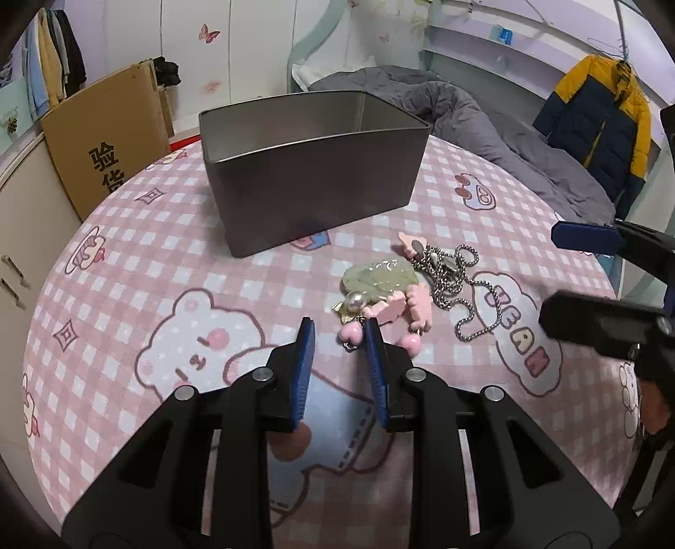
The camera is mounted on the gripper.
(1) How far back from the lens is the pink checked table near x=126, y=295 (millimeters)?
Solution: 125 millimeters
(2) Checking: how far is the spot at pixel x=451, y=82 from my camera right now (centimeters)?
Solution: 157.7 centimeters
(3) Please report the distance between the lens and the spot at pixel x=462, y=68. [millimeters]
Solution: 1407 millimeters
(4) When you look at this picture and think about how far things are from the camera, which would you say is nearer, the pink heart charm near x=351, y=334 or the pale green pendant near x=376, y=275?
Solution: The pink heart charm
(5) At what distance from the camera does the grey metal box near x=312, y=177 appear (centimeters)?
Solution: 13.7 centimeters
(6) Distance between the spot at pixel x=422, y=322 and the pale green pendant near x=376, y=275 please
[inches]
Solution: 1.4 inches
